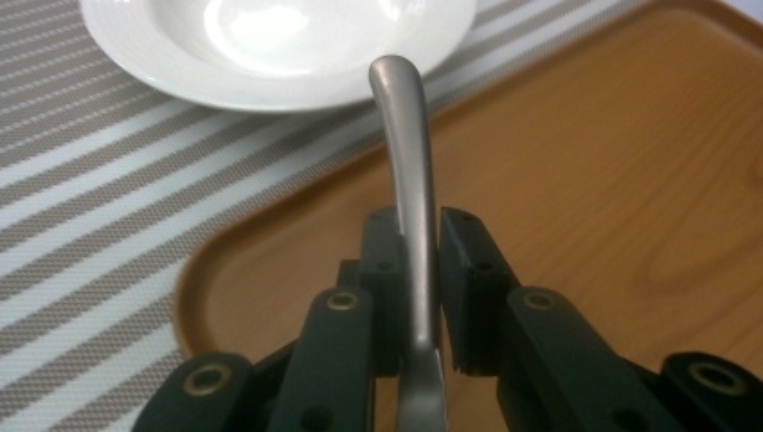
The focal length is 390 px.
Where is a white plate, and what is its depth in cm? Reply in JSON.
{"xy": [236, 54], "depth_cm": 22.2}
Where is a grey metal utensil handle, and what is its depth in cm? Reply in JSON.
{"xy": [393, 76], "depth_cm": 10.3}
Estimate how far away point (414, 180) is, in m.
0.098
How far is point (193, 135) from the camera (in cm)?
19.9
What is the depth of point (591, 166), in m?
0.203
